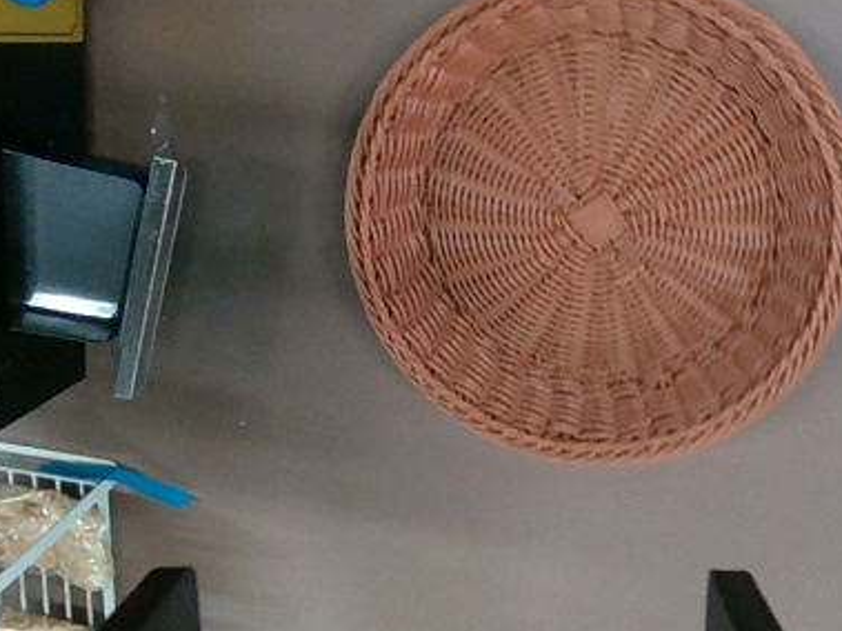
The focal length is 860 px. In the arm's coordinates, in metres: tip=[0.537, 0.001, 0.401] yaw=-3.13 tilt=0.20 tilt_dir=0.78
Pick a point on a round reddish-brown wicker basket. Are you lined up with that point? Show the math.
Round reddish-brown wicker basket: pixel (603, 201)
Where the gripper would land: (590, 203)
Error right in the picture ≈ 0.007 m
Error up in the picture ≈ 0.002 m
Picture right, in the arm's axes = (cos(yaw), sin(yaw)) = (cos(-3.13), sin(-3.13)) = (-1.000, -0.012)
Picture up, in the arm's axes = (-sin(yaw), cos(yaw)) = (0.012, -1.000)
Move = error right × picture right + error up × picture up = 0.007 × (-1.000, -0.012) + 0.002 × (0.012, -1.000) = (-0.007, -0.002) m
Target = tip + move = (0.537, 0.001) + (-0.007, -0.002) = (0.530, -0.001) m
Distance to move = √((-0.007)² + (-0.002)²) = 0.007 m
Lined up (within 0.02 m)? 0.007 < 0.02, so yes
